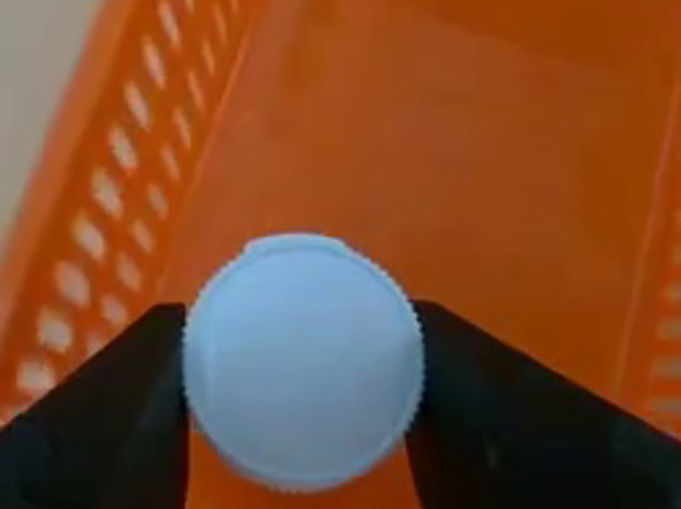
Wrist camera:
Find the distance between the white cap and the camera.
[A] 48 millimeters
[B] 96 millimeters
[B] 96 millimeters
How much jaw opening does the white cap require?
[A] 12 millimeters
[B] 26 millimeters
[B] 26 millimeters
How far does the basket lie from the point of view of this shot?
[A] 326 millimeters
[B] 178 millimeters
[B] 178 millimeters
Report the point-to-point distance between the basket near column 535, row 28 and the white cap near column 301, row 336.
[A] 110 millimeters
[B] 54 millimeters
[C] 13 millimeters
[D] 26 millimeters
[A] 110 millimeters
